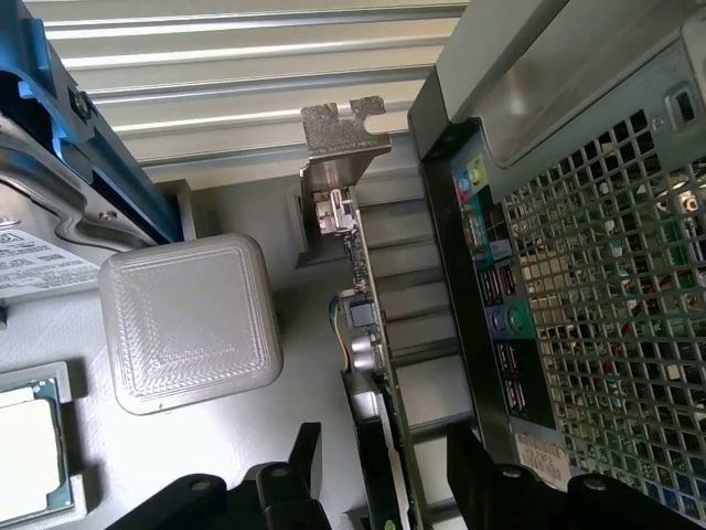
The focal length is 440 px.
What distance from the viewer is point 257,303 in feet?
0.254

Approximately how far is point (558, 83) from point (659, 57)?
6.6cm

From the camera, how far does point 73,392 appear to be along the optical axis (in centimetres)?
19.0

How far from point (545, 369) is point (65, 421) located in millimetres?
207

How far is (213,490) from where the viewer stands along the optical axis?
91mm

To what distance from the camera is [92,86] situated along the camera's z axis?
22.6 cm

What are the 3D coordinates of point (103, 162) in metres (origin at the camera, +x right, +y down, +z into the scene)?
(-0.062, -0.027, 0.108)

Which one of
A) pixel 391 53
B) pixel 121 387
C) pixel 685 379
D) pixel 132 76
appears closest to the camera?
pixel 121 387

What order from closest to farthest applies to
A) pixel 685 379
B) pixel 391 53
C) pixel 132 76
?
pixel 685 379 < pixel 132 76 < pixel 391 53

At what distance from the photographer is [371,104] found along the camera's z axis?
0.097 metres

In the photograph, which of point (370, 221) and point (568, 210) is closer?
point (568, 210)

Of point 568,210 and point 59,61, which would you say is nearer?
point 59,61

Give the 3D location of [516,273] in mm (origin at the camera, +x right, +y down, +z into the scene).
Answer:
(70, 1, 184)

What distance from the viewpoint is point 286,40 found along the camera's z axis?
24.8cm

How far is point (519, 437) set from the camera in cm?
20.3

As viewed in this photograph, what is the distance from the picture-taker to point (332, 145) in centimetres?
9.6

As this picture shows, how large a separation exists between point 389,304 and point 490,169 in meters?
0.084

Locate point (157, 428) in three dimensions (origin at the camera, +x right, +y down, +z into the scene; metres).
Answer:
(-0.089, 0.072, 0.196)

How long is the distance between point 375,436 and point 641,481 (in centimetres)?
8.5

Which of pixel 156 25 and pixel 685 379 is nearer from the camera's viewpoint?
pixel 685 379

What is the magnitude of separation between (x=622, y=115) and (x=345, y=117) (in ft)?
0.263

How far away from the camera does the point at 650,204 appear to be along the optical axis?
0.116 meters

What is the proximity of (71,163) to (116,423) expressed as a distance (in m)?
0.146
